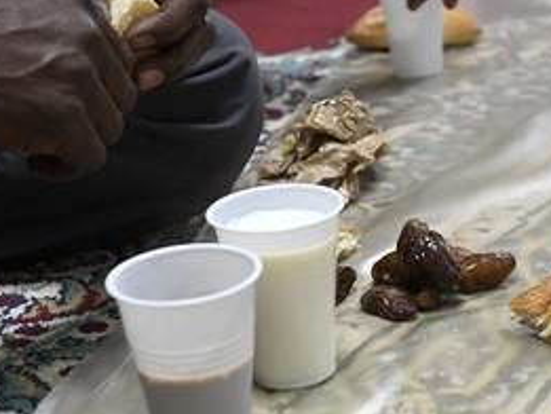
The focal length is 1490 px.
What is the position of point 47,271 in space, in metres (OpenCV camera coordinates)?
(-0.20, 0.06, 1.37)

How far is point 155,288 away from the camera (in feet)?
3.06

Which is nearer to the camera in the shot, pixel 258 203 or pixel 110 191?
pixel 258 203

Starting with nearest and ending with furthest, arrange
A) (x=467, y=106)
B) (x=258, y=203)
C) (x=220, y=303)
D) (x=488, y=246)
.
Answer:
(x=220, y=303)
(x=258, y=203)
(x=488, y=246)
(x=467, y=106)

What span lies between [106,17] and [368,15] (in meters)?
0.97

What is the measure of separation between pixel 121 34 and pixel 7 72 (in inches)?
7.2

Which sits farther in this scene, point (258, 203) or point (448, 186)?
point (448, 186)

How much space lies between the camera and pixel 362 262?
1.28 meters

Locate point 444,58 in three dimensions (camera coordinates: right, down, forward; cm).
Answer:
(21, -19, 187)

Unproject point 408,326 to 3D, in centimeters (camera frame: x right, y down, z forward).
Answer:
(10, 9, 113)

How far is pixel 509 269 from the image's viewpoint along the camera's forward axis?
1.20 meters

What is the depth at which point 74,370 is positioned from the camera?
1109 millimetres

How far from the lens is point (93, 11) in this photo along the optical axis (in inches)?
38.5

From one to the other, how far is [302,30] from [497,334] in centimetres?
110

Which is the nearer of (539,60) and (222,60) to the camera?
(222,60)

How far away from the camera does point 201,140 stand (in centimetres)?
137

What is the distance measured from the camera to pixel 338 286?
1.19 meters

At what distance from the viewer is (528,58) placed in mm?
1861

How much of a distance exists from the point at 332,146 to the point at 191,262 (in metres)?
0.55

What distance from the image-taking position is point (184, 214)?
1.42 m

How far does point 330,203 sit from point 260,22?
1229 mm

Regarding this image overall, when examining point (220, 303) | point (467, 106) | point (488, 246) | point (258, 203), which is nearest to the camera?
point (220, 303)

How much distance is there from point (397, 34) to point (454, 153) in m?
0.31
